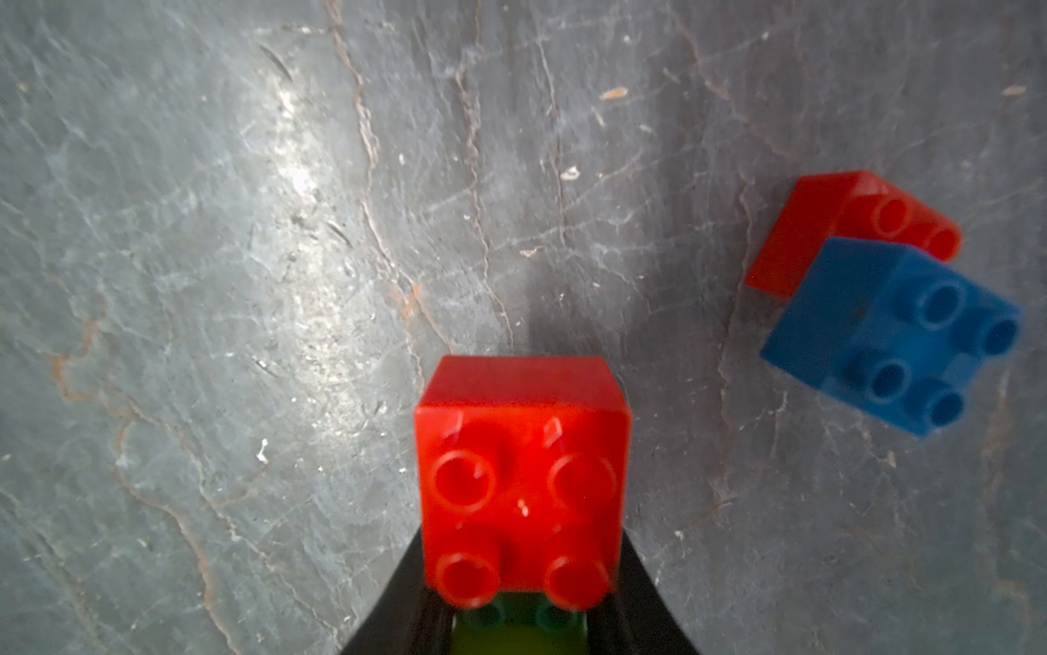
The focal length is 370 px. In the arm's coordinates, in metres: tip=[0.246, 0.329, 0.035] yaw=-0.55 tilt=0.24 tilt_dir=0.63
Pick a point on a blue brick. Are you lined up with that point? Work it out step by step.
Blue brick: at (889, 331)
Spot straight below the gripper: (517, 528)
Offset right in the picture ≈ 0.076 m
Offset up in the picture ≈ 0.052 m
Picture right, in the arm's axes = (cos(yaw), sin(yaw)) = (cos(-0.55), sin(-0.55)) = (0.853, -0.523)
Picture up, in the arm's axes = (-sin(yaw), cos(yaw)) = (0.523, 0.853)
Move = offset right × picture right + offset up × picture up = 0.076 × (0.853, -0.523) + 0.052 × (0.523, 0.853) = (0.092, 0.005) m
New position = tip + move = (0.246, 0.329) + (0.092, 0.005) = (0.338, 0.334) m
Distance to move = √(0.092² + 0.005²) = 0.092 m
Lined up (within 0.02 m)? 0.092 ≥ 0.02, so no
